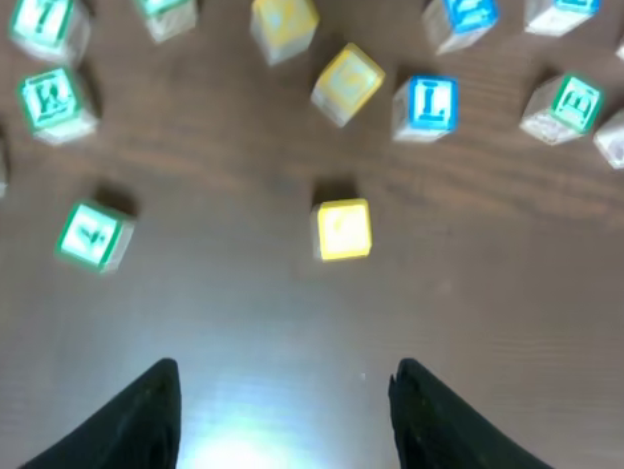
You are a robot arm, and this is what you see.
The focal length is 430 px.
Q: Would pushing the green-lettered block @ (92, 243) toward the green block @ (579, 98) send it rightward in this image?
A. yes B. no
A: A.
Q: Would a rightward sideways sweep of the gripper, in the camera's view, be the direction that could clip the green block @ (579, 98)?
A. no B. yes
A: B.
Q: From the camera's view, which side of the gripper, left or right, is opposite the side the green-lettered block @ (92, 243) is on?
A. left B. right
A: B.
